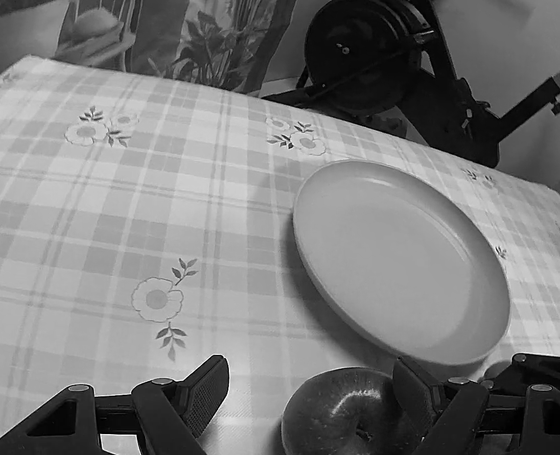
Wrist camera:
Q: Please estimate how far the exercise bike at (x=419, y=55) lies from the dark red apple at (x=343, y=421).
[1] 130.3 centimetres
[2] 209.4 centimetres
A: 1
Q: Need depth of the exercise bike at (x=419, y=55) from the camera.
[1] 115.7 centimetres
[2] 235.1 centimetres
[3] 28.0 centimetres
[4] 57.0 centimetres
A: 1
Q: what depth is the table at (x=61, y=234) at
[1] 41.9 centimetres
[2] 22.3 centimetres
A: 2
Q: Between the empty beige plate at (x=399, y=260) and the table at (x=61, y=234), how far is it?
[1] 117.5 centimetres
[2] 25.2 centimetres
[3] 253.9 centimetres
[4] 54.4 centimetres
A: 2
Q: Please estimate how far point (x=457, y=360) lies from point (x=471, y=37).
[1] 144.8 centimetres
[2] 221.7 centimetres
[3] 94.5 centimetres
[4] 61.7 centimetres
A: 1
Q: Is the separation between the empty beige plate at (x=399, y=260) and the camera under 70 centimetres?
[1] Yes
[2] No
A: 1
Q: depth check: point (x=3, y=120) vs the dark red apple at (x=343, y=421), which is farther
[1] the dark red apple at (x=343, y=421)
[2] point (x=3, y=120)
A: 2
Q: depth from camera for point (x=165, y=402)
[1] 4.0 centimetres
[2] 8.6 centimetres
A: 2
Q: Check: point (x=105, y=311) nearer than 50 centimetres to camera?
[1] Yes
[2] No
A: 1
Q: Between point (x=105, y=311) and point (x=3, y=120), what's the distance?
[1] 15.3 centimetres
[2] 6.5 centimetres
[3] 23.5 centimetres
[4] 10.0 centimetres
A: 3
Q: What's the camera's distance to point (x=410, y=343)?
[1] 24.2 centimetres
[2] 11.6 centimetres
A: 1
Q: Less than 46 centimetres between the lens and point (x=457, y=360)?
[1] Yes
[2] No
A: 1
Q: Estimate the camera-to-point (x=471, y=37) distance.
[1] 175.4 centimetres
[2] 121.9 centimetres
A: 2
